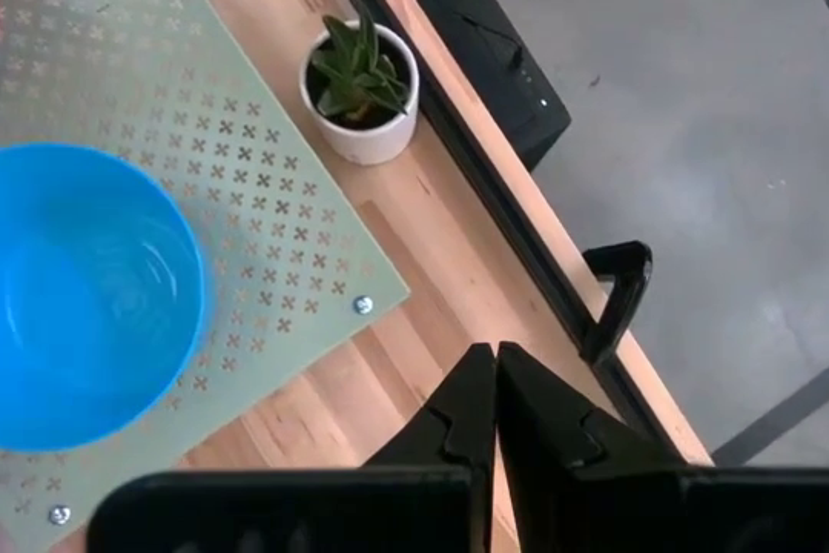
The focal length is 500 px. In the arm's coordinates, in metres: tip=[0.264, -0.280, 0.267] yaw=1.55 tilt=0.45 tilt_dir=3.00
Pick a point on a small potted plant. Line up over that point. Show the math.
Small potted plant: at (360, 69)
Spot straight below the gripper: (444, 335)
Gap right in the image ≈ -0.056 m
Gap up in the image ≈ 0.166 m
Image right, in the arm's axes = (cos(yaw), sin(yaw)) = (cos(1.55), sin(1.55)) = (0.021, 1.000)
Image up, in the arm's axes = (-sin(yaw), cos(yaw)) = (-1.000, 0.021)
Move = gap right × image right + gap up × image up = -0.056 × (0.021, 1.000) + 0.166 × (-1.000, 0.021) = (-0.167, -0.053) m
Goal = tip + move = (0.264, -0.280) + (-0.167, -0.053) = (0.097, -0.333) m
Distance to move = √((-0.167)² + (-0.053)²) = 0.175 m
Lined up already (within 0.02 m)? 0.175 ≥ 0.02, so no
